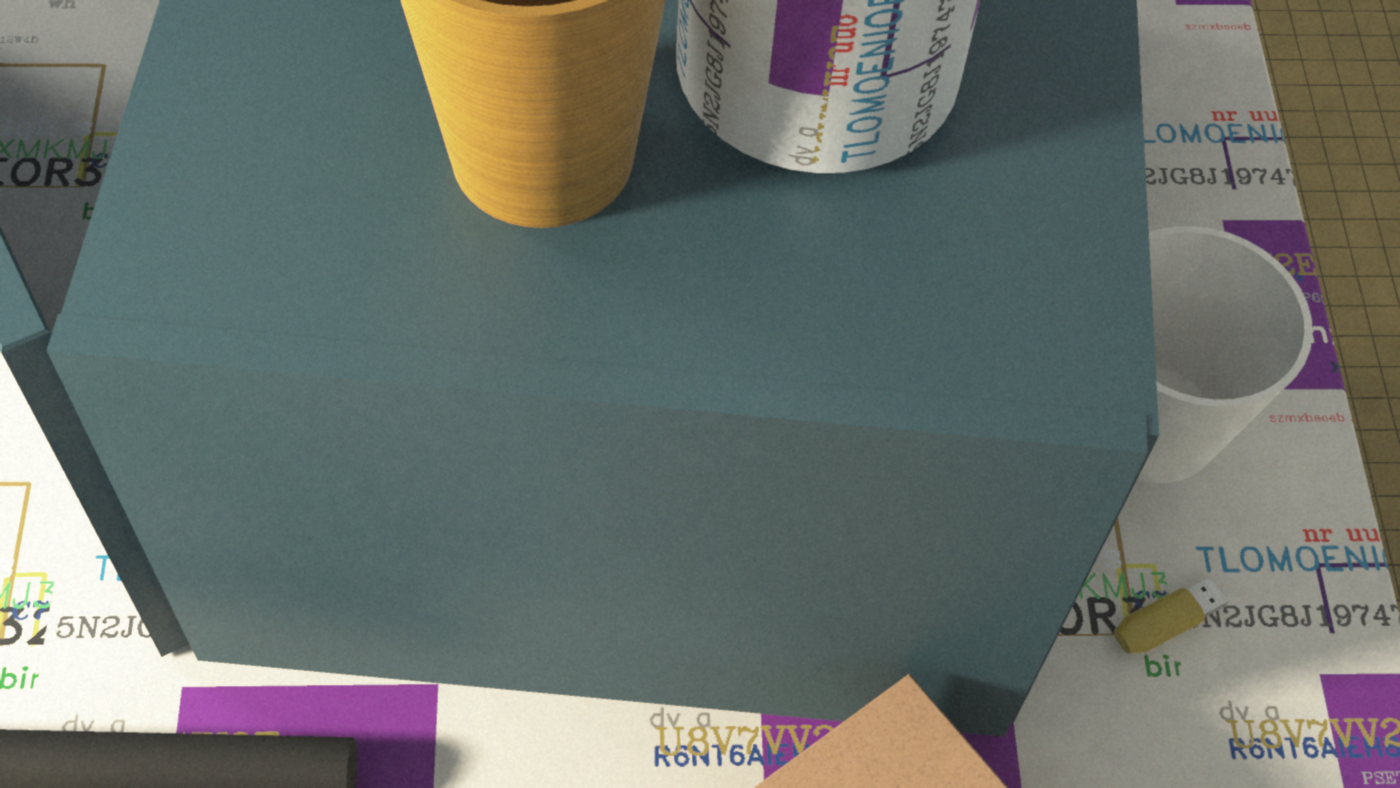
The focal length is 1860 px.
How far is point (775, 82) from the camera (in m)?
0.51
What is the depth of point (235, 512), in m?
0.58
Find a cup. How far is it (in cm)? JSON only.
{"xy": [1217, 342], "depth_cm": 74.0}
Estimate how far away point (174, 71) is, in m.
0.56
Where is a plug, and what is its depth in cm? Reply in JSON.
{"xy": [1169, 616], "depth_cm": 70.1}
